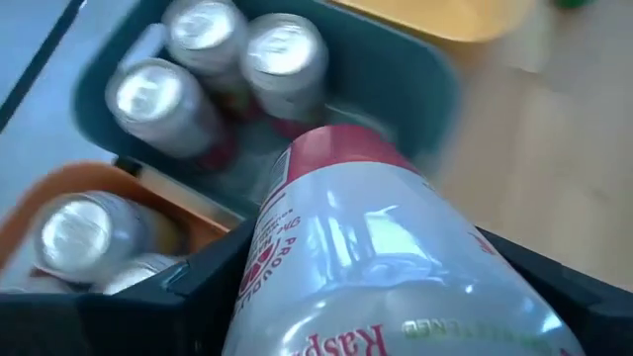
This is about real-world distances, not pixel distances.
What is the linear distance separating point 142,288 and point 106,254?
0.189 metres

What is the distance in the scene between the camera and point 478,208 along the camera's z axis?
333mm

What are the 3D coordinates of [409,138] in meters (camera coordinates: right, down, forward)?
(0.090, -0.042, 0.319)

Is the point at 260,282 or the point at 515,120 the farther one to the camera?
the point at 515,120

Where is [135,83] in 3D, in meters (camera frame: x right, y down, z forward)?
(-0.140, -0.074, 0.241)

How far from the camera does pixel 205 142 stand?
0.947 ft

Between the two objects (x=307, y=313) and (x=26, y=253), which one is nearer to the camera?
(x=307, y=313)

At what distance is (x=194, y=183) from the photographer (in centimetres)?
33.6

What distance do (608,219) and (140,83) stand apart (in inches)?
17.97

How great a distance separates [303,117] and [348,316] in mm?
262

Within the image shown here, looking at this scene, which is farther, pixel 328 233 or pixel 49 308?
pixel 328 233

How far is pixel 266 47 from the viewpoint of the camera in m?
0.251

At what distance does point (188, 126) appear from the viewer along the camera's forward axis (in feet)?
0.835

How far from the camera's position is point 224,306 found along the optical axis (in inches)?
2.92

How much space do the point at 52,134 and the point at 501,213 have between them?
51.4cm

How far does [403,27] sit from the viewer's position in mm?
252

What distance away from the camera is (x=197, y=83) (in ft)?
0.860
